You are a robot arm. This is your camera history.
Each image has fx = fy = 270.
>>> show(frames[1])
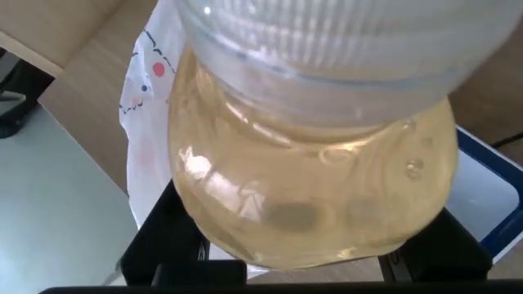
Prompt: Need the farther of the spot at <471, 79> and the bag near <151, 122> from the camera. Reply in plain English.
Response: The farther one is the spot at <471, 79>.

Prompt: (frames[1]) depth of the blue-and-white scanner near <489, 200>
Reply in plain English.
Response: That's 18.4 centimeters.

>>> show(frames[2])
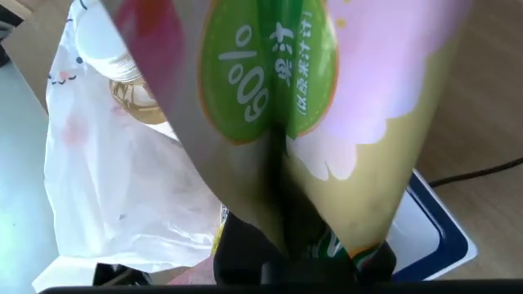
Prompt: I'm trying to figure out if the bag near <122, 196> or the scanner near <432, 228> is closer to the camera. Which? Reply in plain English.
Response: Pretty sure it's the scanner.

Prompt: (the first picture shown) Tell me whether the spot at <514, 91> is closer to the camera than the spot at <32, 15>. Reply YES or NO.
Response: YES

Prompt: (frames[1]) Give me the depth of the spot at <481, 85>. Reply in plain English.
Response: About 27.1 centimeters.

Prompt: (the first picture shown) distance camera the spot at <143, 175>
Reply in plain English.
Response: About 19.8 centimeters from the camera.

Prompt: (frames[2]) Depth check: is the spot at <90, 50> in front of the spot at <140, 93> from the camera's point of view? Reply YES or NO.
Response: YES

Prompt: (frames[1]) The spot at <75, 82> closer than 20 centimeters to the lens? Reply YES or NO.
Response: NO

